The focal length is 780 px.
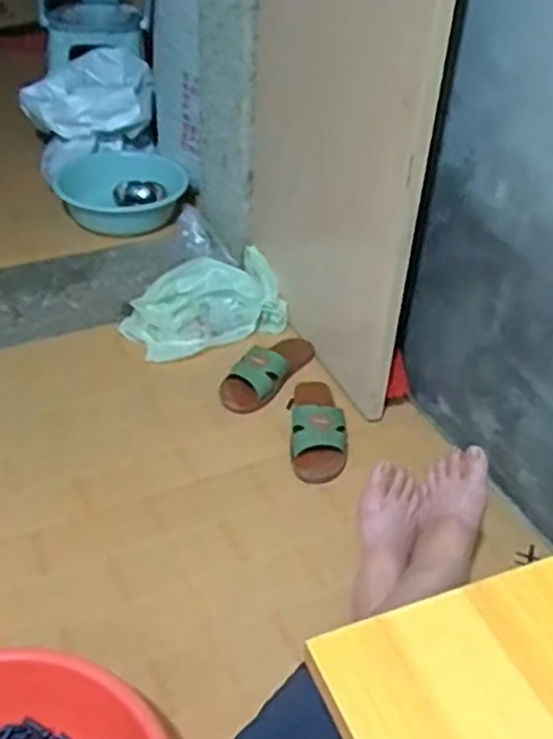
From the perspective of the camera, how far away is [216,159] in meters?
1.533

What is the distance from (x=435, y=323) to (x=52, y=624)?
0.726 m

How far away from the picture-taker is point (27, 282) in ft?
4.930

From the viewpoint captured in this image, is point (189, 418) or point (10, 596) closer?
point (10, 596)

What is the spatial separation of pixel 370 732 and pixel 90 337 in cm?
111.2

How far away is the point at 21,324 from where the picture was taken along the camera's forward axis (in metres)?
1.435

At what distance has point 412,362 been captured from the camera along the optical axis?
1315 mm

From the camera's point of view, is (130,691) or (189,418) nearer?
(130,691)

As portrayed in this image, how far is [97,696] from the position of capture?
0.827 m

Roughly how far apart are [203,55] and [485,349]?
81.0 centimetres

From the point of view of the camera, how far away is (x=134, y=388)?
132.6cm

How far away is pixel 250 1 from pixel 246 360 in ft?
1.956

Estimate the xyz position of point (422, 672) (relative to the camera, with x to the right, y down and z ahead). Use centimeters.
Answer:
(7.3, 15.1, 38.7)

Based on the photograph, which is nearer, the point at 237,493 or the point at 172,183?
the point at 237,493

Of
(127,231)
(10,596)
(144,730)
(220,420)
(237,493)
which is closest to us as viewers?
(144,730)

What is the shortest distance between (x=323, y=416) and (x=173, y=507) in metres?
0.269

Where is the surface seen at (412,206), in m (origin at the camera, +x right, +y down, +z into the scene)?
(0.181, -0.217, 1.038)

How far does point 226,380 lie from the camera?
1307 millimetres

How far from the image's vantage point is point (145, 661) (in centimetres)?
92.6

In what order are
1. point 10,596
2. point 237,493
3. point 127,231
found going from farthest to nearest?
point 127,231
point 237,493
point 10,596

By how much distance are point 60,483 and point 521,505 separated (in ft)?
2.278

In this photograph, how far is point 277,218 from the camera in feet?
4.873

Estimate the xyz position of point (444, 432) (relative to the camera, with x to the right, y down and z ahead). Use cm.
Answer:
(28.0, 10.5, 129.6)
